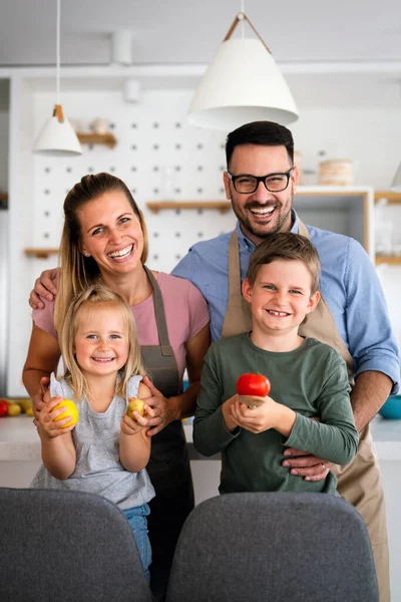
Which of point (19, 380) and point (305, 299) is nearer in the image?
point (305, 299)

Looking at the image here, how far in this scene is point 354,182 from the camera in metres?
4.54

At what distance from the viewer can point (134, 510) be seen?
4.41ft

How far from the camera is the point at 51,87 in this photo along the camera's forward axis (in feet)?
14.8

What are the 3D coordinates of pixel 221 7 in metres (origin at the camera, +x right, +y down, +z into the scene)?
(0.11, -1.52, 3.43)

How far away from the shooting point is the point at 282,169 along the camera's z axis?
152 cm

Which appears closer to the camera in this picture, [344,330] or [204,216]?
[344,330]

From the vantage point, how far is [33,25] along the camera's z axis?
144 inches

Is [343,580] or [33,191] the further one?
[33,191]

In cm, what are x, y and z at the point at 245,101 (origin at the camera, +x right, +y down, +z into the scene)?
(11, -49, 164)

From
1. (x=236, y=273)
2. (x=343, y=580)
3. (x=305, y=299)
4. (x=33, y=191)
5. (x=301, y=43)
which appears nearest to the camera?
(x=343, y=580)

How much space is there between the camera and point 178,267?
1.76 metres

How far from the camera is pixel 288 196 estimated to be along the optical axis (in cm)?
154

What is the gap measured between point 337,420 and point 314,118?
12.2 ft

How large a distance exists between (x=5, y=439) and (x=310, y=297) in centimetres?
95

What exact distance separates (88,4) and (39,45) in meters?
0.69

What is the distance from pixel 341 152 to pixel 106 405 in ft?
11.9

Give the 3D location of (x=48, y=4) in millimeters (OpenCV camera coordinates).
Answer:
(-780, -1521, 3393)

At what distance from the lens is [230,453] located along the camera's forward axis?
1.34 m

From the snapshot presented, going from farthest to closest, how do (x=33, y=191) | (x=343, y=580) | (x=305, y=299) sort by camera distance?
1. (x=33, y=191)
2. (x=305, y=299)
3. (x=343, y=580)

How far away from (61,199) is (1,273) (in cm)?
66

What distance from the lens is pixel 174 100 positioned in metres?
4.54

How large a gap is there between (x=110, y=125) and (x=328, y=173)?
1559mm
